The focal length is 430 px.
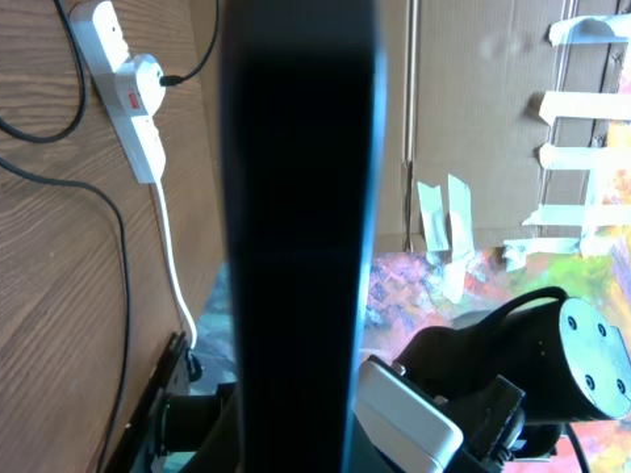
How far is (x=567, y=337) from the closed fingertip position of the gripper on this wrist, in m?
0.163

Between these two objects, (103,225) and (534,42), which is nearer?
(103,225)

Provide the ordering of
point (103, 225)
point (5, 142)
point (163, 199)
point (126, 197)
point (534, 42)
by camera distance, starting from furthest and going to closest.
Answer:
point (534, 42) > point (163, 199) > point (126, 197) > point (103, 225) > point (5, 142)

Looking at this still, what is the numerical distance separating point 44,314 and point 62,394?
7.4 centimetres

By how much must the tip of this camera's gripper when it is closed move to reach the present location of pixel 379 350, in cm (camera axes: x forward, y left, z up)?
(108.1, -17.8, -27.7)

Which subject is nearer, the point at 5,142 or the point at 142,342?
the point at 5,142

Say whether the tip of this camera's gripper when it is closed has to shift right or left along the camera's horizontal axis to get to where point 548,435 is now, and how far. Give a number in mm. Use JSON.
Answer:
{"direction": "right", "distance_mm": 140}

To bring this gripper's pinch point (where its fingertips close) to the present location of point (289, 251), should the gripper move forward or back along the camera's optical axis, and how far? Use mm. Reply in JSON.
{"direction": "back", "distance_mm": 45}

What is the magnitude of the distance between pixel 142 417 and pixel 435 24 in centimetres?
86.2

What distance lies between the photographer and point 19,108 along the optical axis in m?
0.314

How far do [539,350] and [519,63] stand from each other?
0.867m

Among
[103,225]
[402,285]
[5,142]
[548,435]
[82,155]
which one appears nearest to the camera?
[548,435]

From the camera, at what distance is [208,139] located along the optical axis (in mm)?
909

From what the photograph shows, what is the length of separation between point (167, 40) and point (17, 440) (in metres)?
0.595

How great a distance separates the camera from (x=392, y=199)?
39.86 inches

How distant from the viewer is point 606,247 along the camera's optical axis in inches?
42.59

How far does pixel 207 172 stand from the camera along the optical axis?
2.887 ft

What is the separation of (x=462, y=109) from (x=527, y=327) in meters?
0.817

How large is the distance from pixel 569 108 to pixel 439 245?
40.4 centimetres

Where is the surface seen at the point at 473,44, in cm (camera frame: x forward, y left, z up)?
(88.1, -32.2, 39.3)

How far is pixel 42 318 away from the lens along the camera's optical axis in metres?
0.329

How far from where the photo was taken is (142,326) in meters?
0.517

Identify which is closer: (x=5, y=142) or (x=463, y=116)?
(x=5, y=142)

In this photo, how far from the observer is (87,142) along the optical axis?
410 millimetres

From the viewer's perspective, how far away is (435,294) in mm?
1118

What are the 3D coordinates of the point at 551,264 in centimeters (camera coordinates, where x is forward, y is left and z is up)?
(109.6, -59.3, -7.1)

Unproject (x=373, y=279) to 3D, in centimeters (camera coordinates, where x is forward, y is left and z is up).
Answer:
(109.5, -14.7, -10.8)
